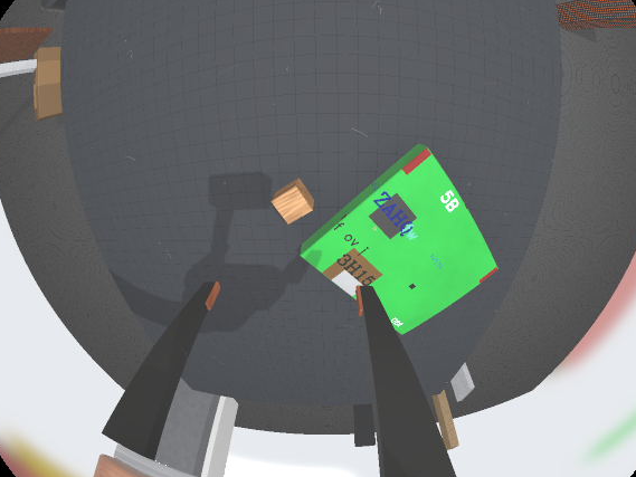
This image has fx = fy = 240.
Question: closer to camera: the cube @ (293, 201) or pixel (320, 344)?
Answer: That's the cube @ (293, 201).

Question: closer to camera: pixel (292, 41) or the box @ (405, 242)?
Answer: That's pixel (292, 41).

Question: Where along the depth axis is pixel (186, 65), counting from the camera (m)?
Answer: It's 0.14 metres away.

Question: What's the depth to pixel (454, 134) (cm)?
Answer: Approximately 16 centimetres.

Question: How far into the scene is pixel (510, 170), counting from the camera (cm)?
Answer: Maybe 17 centimetres.

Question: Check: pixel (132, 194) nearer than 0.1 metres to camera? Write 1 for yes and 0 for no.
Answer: 0

